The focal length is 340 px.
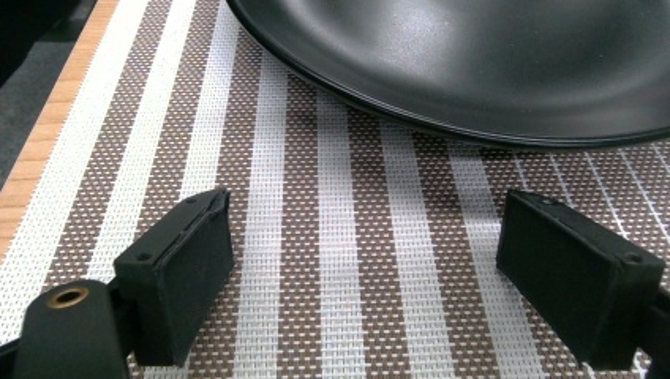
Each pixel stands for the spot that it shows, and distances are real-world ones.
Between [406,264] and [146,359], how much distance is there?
0.221 feet

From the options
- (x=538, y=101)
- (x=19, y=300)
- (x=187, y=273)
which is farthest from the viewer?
(x=538, y=101)

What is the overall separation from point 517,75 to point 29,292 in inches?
7.02

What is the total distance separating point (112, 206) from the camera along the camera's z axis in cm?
10.9

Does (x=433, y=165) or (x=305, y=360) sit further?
(x=433, y=165)

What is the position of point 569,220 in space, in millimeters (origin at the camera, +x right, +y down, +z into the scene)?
(49, 6, 71)

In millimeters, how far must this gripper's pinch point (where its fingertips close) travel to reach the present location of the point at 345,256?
19

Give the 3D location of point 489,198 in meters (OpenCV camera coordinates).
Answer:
(0.050, 0.003, 0.110)

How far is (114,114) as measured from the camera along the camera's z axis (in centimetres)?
12.7

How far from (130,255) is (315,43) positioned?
10.5 centimetres

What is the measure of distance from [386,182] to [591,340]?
0.07 m

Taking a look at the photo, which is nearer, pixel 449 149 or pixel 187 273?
pixel 187 273

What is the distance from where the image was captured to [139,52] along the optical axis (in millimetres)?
143

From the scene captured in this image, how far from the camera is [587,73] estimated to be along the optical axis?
5.17 inches

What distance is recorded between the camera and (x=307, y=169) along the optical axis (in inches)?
4.53

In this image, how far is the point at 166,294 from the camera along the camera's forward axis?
0.201ft

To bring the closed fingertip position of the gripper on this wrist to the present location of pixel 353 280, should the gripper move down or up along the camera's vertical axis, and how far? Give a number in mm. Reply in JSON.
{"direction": "down", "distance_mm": 18}

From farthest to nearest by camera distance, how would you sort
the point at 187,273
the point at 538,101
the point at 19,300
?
the point at 538,101, the point at 19,300, the point at 187,273

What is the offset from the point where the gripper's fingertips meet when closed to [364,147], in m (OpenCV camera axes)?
(0.000, -0.022, 0.006)

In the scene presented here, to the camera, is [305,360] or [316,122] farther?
[316,122]

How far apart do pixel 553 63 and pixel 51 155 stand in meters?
0.19

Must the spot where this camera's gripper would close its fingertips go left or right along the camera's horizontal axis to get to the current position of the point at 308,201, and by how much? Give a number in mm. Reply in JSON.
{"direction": "left", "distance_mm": 18}

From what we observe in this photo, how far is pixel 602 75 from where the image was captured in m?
0.13

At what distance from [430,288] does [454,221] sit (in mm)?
23

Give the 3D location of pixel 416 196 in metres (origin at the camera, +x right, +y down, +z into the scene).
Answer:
(0.026, 0.002, 0.110)

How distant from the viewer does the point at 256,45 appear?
146mm

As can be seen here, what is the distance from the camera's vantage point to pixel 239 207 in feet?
0.36
